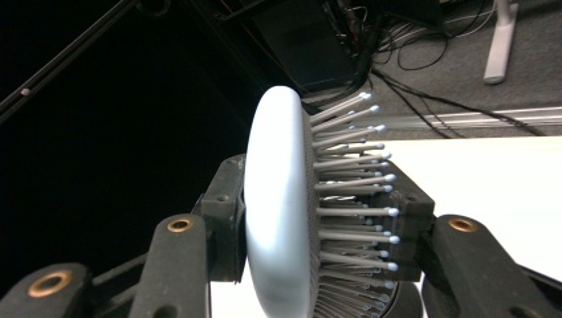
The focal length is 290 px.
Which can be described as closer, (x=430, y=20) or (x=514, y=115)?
(x=514, y=115)

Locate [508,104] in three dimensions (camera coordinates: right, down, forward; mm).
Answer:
(884, -211, 1109)

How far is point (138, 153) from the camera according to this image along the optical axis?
1.129 m

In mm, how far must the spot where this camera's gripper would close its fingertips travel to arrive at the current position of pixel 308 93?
1781

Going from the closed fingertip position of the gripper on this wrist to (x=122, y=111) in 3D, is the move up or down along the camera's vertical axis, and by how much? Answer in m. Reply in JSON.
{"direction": "up", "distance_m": 0.180}

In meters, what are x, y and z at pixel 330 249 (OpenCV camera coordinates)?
(0.015, 0.028, 0.087)

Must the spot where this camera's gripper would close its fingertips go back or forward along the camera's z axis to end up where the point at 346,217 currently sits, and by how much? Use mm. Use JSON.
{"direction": "back", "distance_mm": 22}

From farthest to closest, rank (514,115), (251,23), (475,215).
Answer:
(251,23) > (514,115) > (475,215)

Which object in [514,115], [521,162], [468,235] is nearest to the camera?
[468,235]

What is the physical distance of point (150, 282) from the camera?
54 mm

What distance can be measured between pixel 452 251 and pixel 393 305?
216mm

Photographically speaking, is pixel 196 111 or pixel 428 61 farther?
pixel 428 61

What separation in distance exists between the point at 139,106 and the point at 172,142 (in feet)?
0.656

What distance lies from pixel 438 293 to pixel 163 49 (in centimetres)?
130.5

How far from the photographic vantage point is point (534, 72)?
1130mm

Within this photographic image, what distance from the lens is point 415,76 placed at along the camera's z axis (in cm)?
148.6

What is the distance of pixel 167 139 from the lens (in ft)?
4.001

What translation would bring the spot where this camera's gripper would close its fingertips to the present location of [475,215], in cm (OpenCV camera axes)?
(21.5, 5.9, 21.7)

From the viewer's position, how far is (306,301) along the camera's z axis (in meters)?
0.076

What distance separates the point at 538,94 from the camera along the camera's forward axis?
3.494ft

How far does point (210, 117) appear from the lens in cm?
138.7

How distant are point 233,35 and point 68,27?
25.44 inches

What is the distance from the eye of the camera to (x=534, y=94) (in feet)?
3.522

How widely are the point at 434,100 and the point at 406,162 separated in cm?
105.0

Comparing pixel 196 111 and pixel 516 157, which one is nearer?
pixel 516 157

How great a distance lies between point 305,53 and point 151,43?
2.666 feet

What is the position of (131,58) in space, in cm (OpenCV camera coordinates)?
(-55.8, -37.4, 107.5)
